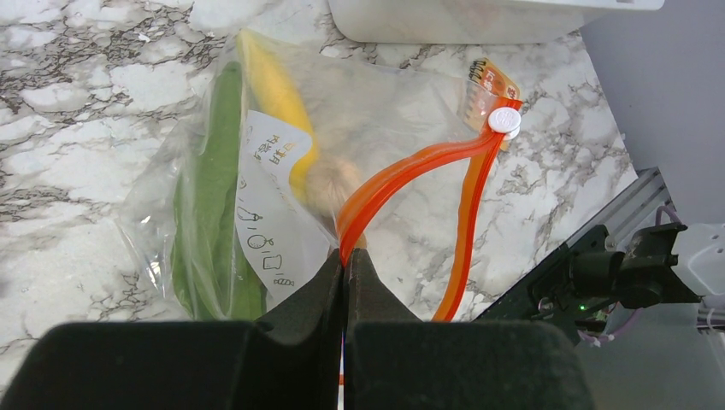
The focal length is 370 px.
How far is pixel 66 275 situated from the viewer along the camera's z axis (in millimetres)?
270

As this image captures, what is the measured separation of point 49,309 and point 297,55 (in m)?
0.300

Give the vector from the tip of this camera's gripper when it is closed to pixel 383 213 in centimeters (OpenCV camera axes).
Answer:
(2.6, -1.4, 25.1)

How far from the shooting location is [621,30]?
61.4 cm

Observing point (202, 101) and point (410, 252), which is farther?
point (410, 252)

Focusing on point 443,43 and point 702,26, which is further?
point 702,26

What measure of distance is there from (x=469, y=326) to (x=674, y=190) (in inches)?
32.71

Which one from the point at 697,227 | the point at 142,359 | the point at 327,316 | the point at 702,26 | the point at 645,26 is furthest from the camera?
the point at 645,26

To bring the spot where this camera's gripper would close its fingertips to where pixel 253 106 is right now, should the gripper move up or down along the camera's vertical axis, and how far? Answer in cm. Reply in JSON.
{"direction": "up", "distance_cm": 10.3}

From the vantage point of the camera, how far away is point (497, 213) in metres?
0.479

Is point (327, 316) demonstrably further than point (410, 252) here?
No

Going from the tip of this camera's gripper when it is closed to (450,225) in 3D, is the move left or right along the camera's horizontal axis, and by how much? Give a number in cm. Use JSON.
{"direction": "right", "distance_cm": 10.7}

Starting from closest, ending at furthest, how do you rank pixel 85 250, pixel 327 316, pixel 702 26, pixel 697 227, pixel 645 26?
1. pixel 327 316
2. pixel 85 250
3. pixel 697 227
4. pixel 702 26
5. pixel 645 26

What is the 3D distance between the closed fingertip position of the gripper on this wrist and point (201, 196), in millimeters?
199

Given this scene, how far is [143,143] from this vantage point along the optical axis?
0.304 metres

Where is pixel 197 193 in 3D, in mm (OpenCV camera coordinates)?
(-138, -13, 302)

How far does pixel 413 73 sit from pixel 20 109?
0.368 meters

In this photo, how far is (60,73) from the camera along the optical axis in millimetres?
284

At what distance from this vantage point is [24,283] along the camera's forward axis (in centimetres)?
25.9

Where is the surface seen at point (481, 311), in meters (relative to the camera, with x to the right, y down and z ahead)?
(0.140, 0.123, 0.446)

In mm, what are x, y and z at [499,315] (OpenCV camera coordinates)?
(166, 131, 458)

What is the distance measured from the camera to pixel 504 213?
485 mm

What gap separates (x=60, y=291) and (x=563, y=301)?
551 mm

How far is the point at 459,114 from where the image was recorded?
0.463 m

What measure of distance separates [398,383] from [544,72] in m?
0.636

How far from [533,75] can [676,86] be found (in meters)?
0.254

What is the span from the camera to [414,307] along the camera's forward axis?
40.4 centimetres
